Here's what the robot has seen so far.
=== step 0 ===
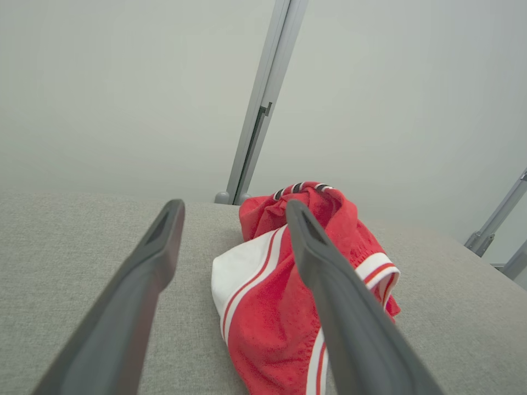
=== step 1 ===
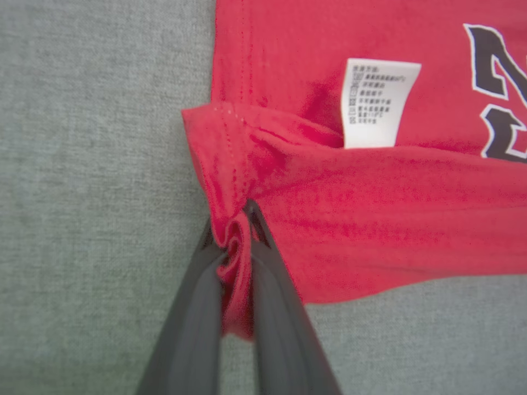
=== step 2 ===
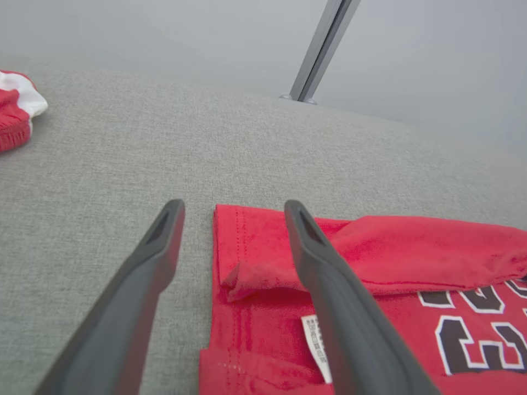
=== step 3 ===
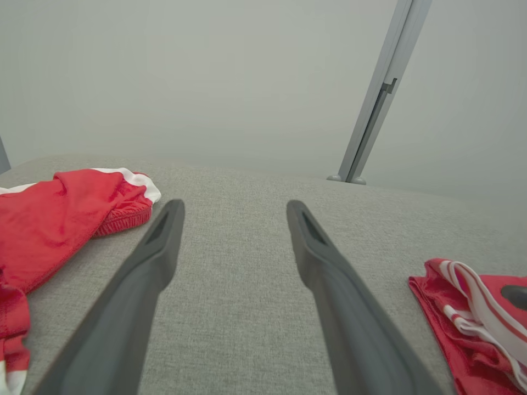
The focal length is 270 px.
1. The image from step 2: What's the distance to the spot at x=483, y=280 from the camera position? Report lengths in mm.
211 millimeters.
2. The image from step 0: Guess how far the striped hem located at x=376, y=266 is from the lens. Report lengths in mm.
I'd estimate 217 millimeters.
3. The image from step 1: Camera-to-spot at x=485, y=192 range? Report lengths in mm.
Looks like 131 millimeters.
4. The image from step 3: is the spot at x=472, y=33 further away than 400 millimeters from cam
yes
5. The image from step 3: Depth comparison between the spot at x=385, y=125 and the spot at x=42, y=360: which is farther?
That would be the spot at x=385, y=125.
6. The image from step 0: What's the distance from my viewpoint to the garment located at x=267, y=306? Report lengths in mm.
The garment located at x=267, y=306 sits about 197 millimeters away.
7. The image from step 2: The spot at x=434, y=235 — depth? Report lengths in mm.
Roughly 217 millimeters.
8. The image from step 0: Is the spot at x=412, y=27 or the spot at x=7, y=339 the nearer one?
The spot at x=7, y=339 is closer.
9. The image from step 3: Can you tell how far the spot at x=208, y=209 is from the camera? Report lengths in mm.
I'd estimate 319 millimeters.
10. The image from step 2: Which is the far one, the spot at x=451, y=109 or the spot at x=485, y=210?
The spot at x=451, y=109 is the farther one.
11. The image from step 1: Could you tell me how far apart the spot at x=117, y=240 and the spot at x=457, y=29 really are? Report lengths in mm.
Close to 204 millimeters.
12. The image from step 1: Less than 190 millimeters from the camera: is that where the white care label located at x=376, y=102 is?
yes
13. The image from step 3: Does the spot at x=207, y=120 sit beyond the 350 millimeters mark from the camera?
yes
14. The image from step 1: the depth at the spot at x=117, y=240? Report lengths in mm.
93 millimeters from the camera.
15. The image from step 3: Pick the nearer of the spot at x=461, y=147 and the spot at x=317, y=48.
The spot at x=317, y=48 is closest.
